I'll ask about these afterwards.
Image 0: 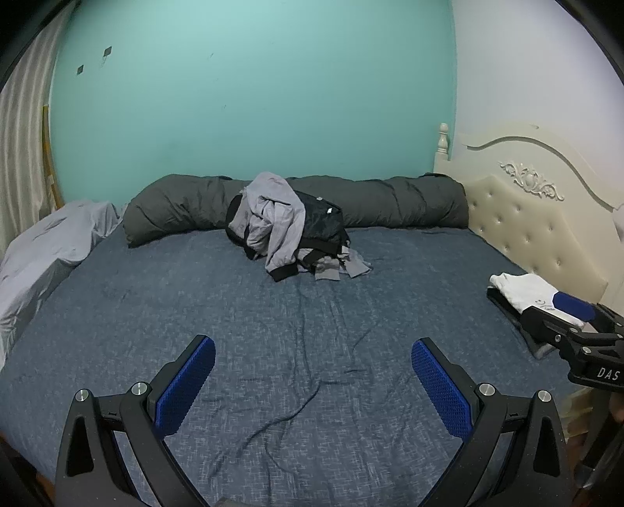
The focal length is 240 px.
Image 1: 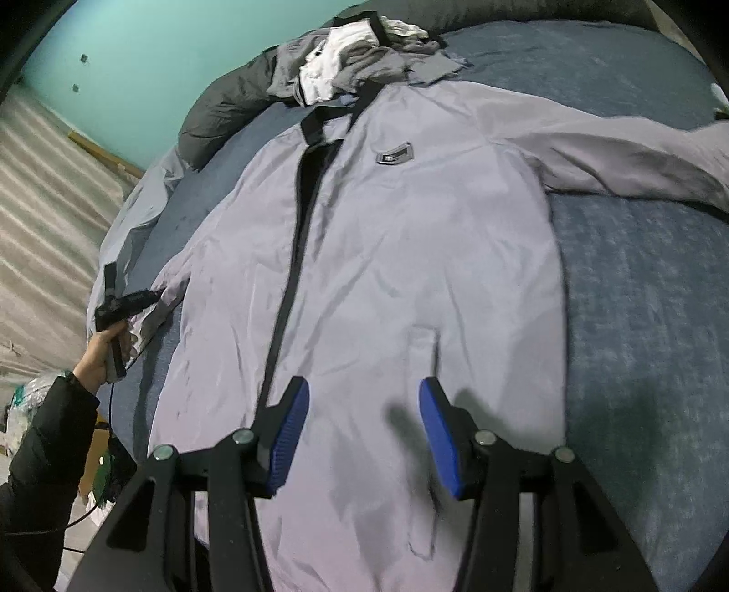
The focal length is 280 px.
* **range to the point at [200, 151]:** 80.2 centimetres.
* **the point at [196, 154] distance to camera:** 81.0 centimetres.
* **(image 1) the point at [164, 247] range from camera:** 69.4 centimetres.
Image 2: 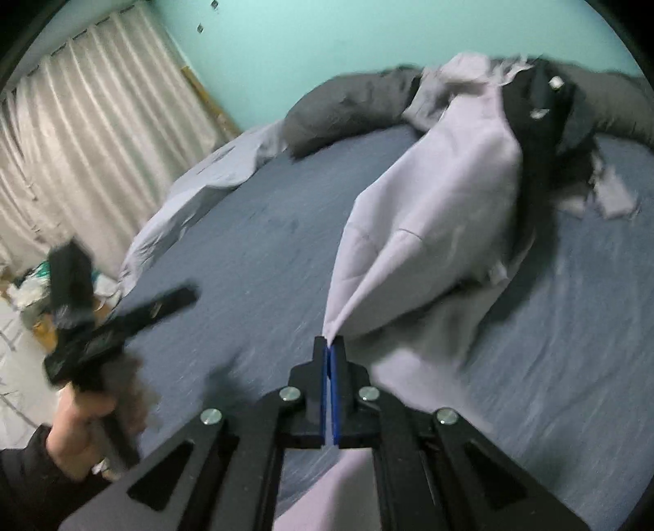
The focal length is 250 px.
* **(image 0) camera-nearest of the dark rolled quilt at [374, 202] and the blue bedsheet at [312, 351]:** The blue bedsheet.
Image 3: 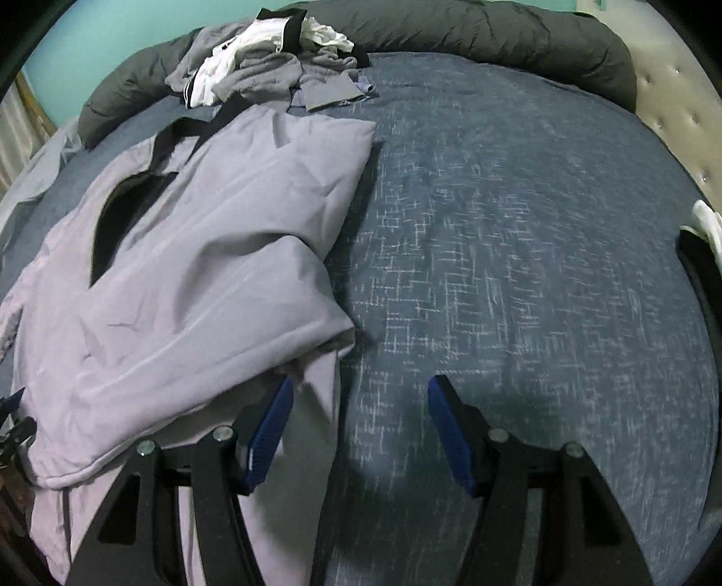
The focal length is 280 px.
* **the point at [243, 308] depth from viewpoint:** 12.8 centimetres.
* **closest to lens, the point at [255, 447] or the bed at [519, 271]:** The point at [255, 447].
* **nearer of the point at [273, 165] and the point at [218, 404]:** The point at [218, 404].
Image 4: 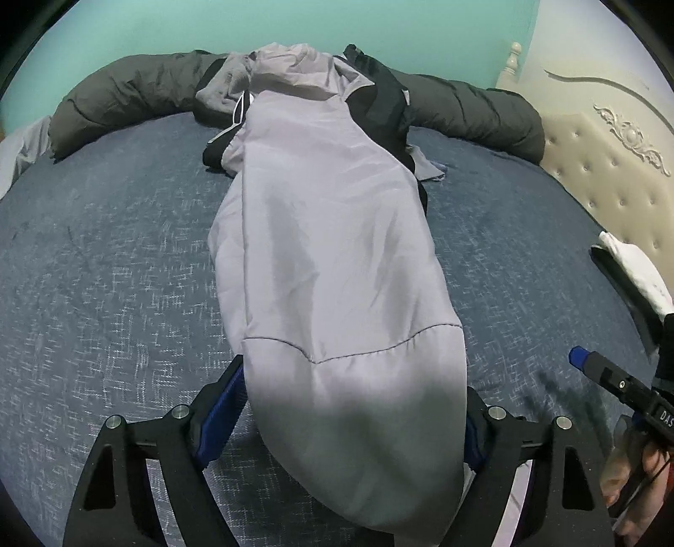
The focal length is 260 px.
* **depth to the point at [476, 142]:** 71.0 centimetres.
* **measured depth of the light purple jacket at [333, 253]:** 13.3 centimetres.
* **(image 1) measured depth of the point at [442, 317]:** 18.0 centimetres.
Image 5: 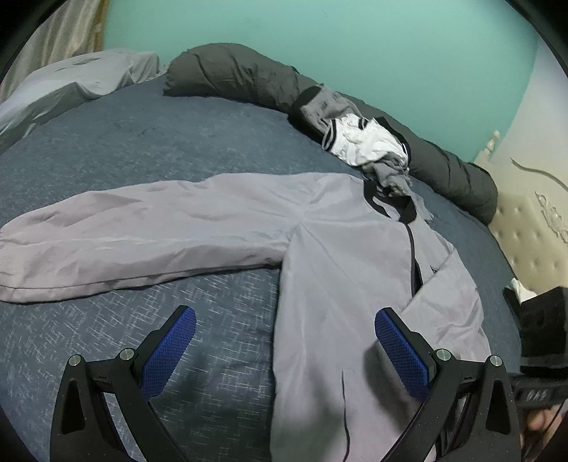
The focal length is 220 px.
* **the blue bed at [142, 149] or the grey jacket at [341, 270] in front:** The grey jacket.
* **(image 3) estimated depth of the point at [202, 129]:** 30.0 centimetres.
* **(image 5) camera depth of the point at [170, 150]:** 36.3 centimetres.
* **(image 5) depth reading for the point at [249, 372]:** 18.3 centimetres.
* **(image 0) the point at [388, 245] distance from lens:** 102.5 centimetres.
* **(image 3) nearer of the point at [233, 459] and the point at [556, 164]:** The point at [233, 459].
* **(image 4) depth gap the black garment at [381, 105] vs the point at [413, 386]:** 24.8 centimetres.
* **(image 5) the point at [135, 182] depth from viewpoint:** 27.5 centimetres.
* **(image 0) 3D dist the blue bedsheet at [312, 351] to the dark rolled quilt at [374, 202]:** 84.2 centimetres.
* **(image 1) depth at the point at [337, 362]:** 20.3 centimetres.
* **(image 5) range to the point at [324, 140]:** 62.2 centimetres.
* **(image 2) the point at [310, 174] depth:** 72.8 centimetres.
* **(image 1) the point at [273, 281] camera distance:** 29.7 centimetres.
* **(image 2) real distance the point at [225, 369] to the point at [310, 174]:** 61.5 centimetres.
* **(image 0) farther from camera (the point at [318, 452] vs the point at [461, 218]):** The point at [461, 218].
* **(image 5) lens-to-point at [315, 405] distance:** 15.9 centimetres.
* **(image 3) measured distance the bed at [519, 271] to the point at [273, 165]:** 19.7 centimetres.
